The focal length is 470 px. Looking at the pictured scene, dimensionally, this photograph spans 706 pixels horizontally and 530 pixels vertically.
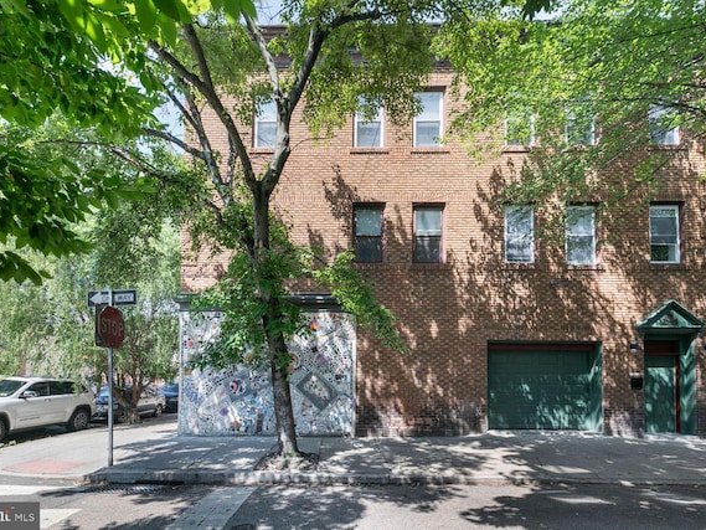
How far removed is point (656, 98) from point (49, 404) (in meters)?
15.7

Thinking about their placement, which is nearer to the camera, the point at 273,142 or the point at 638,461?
the point at 638,461

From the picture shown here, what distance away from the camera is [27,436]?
12490mm

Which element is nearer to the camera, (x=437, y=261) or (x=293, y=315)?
(x=293, y=315)

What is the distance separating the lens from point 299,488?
7.54 metres

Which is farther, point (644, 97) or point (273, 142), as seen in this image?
point (273, 142)

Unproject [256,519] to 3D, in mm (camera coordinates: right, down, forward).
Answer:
(-1260, 3311, 6151)

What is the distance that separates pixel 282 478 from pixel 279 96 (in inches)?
255

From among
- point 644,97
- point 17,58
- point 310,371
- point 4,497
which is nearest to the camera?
point 17,58

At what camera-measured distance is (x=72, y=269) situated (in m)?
13.4

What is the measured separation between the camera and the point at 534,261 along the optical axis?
38.0 feet

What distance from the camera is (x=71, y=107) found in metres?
3.73

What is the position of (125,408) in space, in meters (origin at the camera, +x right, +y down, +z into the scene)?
(-7.23, 4.58, 15.03)

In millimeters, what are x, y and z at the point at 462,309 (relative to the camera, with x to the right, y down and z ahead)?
(2610, 1068, 11315)

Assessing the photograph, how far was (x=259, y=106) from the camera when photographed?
1137cm

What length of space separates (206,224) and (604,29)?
791 cm

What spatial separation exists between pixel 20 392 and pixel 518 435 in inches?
479

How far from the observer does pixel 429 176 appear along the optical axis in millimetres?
11719

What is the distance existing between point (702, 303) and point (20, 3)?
13.7 m

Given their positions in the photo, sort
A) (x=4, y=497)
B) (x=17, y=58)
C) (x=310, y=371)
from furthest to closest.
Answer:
(x=310, y=371), (x=4, y=497), (x=17, y=58)

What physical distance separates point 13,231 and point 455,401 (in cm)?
1011

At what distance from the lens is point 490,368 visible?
11.5m

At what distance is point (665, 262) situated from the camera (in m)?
11.5
